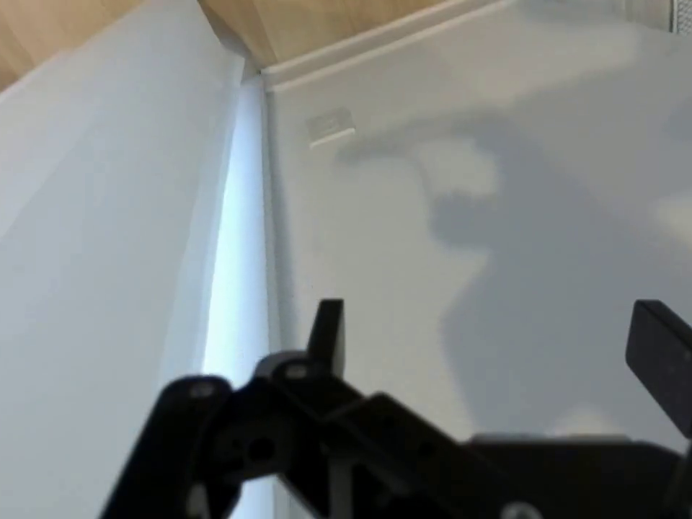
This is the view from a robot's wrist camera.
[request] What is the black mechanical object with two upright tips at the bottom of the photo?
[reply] It is a gripper, most likely the one on which the camera is mounted.
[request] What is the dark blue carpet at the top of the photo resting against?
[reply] The surface at the top is not dark blue carpet but light brown with a wood-like appearance, and it meets a pale strip of trim.
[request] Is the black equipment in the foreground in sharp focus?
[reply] No, the black equipment in the foreground appears somewhat blurred.
[request] Which one is closer to the lens, pixel <675, 361> or pixel <256, 151>, in this image?
[reply] pixel <675, 361>
[request] How far is the low wall plate located at <330, 127> from where the picture was taken (inches)? Round it.
[reply] 30 inches
[request] Determine whether pixel <285, 231> or pixel <617, 248> is closer to the camera.
[reply] pixel <617, 248>
